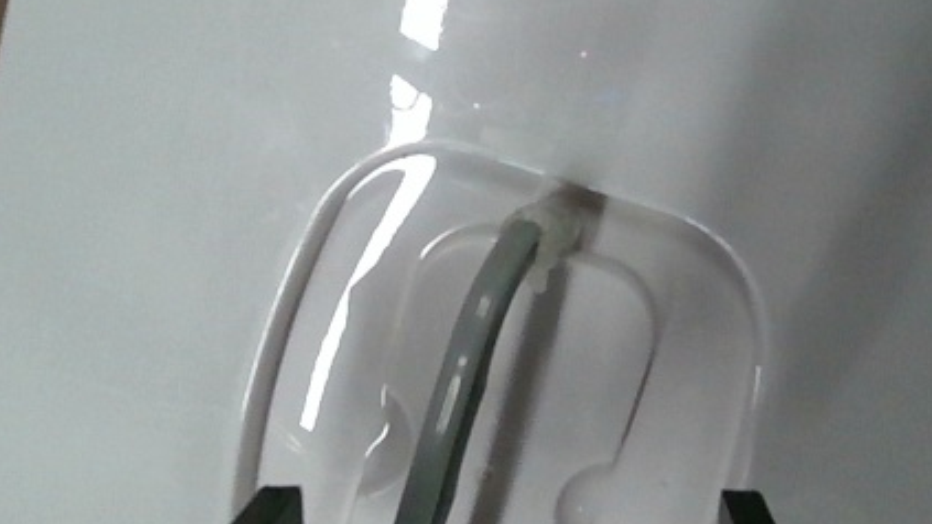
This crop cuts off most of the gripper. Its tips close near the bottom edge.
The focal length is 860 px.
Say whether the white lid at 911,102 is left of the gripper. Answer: No
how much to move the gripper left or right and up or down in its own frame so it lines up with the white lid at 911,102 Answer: The gripper should go 3.7 in right and 3.2 in up.
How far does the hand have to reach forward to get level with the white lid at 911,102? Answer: The white lid at 911,102 is 1.9 in ahead.
